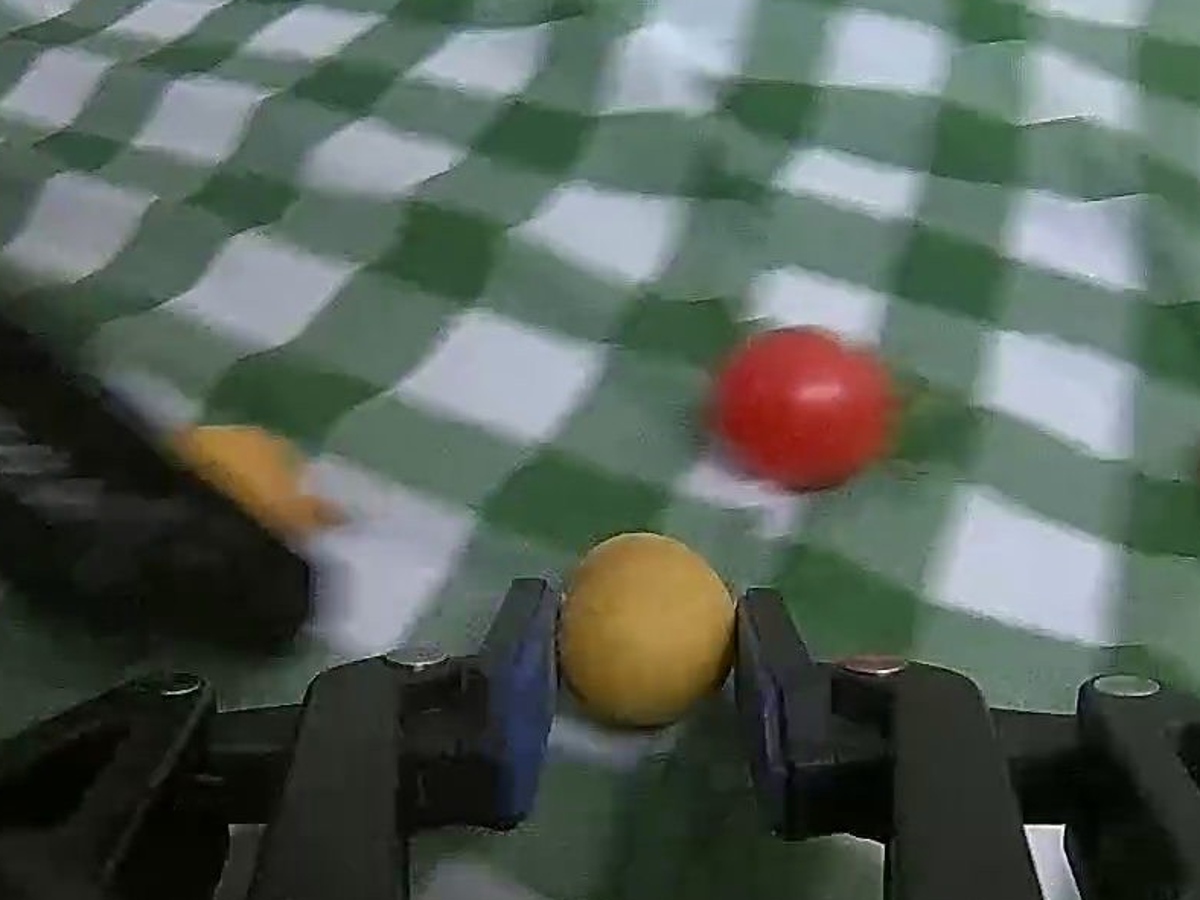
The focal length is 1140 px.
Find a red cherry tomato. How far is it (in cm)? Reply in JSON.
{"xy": [800, 401], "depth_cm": 20.1}
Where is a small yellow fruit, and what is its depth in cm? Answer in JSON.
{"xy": [647, 620], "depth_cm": 13.5}
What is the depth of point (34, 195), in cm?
26.4
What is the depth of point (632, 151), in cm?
28.9
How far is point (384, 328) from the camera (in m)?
0.235
